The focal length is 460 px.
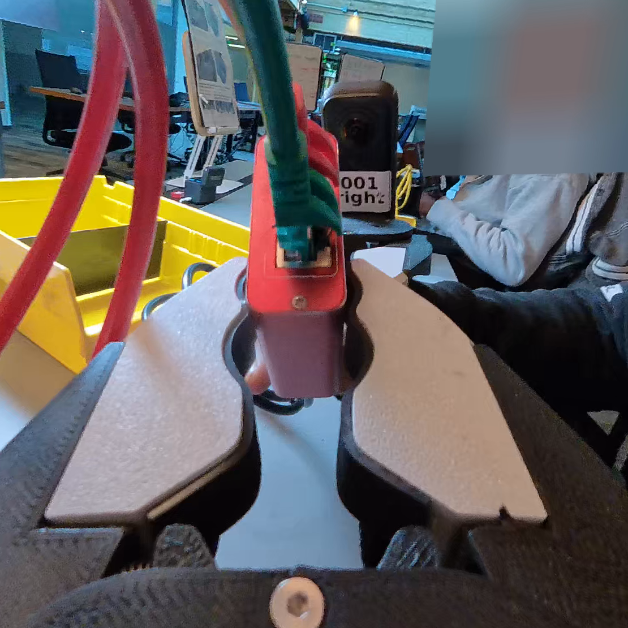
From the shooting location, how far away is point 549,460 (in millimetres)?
73

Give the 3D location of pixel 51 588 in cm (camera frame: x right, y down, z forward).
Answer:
(-3.2, 3.3, 5.5)

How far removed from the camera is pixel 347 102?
260 millimetres

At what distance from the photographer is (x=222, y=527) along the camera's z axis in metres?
0.08

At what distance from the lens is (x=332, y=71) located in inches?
162.76

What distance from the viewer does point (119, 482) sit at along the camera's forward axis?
0.07 metres

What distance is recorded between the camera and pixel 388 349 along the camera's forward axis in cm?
9.3

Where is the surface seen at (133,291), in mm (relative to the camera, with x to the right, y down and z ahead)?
(-44, -5, 107)

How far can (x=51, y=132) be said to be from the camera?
10.744 ft

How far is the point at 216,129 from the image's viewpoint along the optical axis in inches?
46.16

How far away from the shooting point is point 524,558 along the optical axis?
6.1 centimetres

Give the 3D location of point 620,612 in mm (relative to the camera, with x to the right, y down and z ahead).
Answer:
(36, 35, 56)
